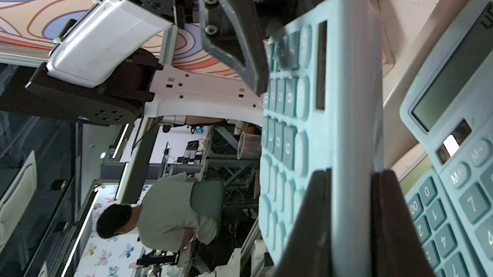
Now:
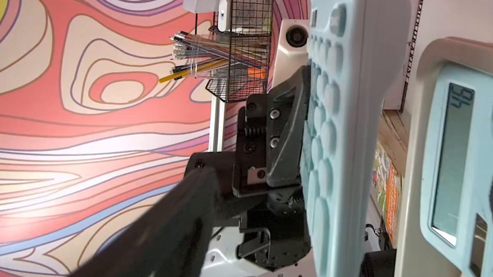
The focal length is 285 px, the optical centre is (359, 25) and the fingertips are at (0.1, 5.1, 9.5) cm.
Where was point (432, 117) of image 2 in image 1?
[452, 26]
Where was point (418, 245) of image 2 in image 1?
[390, 120]
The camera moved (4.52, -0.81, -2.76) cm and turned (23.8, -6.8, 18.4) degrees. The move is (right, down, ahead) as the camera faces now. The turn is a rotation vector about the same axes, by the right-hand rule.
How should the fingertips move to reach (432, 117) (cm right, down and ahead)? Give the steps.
Same point in image 1: (452, 26)
Lens distortion: small
Corrected for the turn = (452, 26) rotated by (-23.8, 6.8, -18.4) degrees = (515, 112)
Shift in x = 515 - 432 = 83 px
Pixels from centre = 515 - 359 = 156 px
Depth = (focal length * move right - pixels from centre * move ahead) / shift = (285 * 4.52 - 156 * (-2.76)) / 83 = (1288.2 - (-430.56)) / 83 = 1718.76 / 83 = 20.7 cm
Right of the camera: about 5.3 cm
Down from the camera: about 6.3 cm
From the fingertips = (right, down, depth) - fingertips = (5.3, 6.3, 20.7) - (0.1, 5.1, 9.5) = (5.2, 1.2, 11.2) cm
Between the fingers? no
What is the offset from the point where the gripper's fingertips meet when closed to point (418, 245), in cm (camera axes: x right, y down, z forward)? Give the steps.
Same point in image 1: (390, 120)
Lens distortion: small
Corrected for the turn = (390, 120) rotated by (-23.8, 6.8, -18.4) degrees = (498, 259)
Shift in x = 498 - 418 = 80 px
Pixels from centre = 498 - 359 = 139 px
Depth = (focal length * move right - pixels from centre * move ahead) / shift = (285 * 4.52 - 139 * (-2.76)) / 80 = (1288.2 - (-383.64)) / 80 = 1671.84 / 80 = 20.9 cm
Right of the camera: about 4.4 cm
Down from the camera: about 15.1 cm
From the fingertips = (right, down, depth) - fingertips = (4.4, 15.1, 20.9) - (0.1, 5.1, 9.5) = (4.3, 10.0, 11.4) cm
Between the fingers? no
